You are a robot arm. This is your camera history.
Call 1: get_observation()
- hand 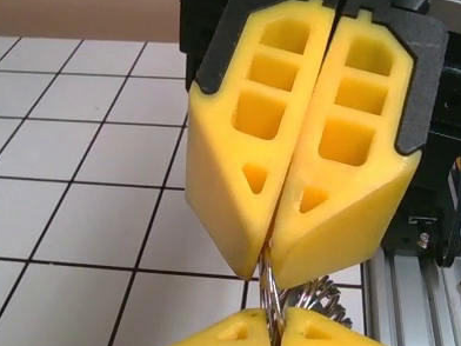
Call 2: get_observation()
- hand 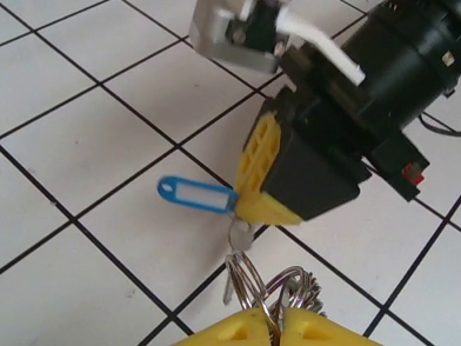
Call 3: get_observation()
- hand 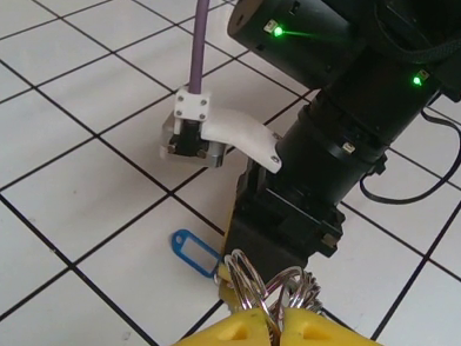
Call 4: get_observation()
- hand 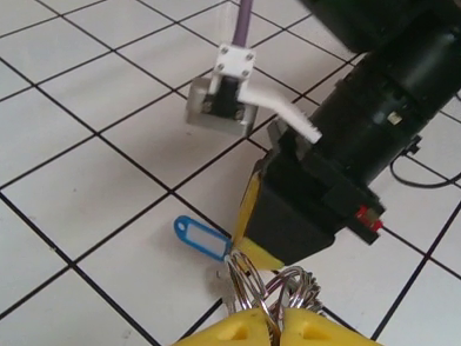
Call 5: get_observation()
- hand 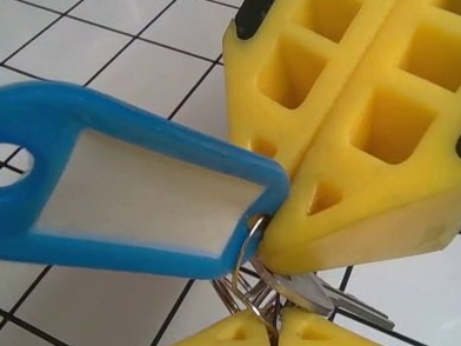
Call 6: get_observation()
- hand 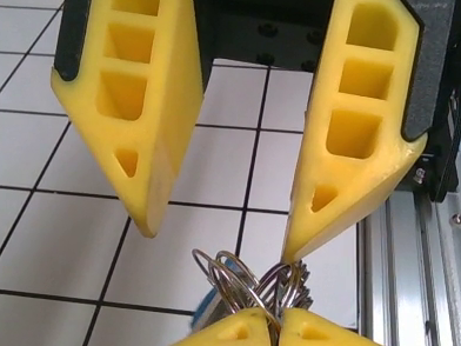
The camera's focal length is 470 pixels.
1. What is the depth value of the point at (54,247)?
40.6cm.
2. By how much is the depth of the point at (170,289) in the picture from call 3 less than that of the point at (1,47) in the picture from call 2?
9.3cm.
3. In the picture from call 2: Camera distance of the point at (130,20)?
48.1cm.
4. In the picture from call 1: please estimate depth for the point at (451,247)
39.5cm.
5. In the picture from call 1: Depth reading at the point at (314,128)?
9.7cm.
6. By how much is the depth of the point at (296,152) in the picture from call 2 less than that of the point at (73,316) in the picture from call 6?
13.4cm.
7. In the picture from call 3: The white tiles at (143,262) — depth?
35.8cm.
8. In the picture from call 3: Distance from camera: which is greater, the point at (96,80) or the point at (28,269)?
The point at (96,80).
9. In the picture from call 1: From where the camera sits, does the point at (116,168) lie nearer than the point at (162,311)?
No.
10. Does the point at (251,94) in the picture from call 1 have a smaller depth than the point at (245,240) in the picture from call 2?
Yes.
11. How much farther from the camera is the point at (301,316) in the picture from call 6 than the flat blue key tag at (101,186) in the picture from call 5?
2.7cm.
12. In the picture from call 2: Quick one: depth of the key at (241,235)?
29.9cm.
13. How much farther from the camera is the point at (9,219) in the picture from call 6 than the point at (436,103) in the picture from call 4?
17.4cm.
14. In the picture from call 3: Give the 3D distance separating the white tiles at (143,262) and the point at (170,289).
3.1cm.
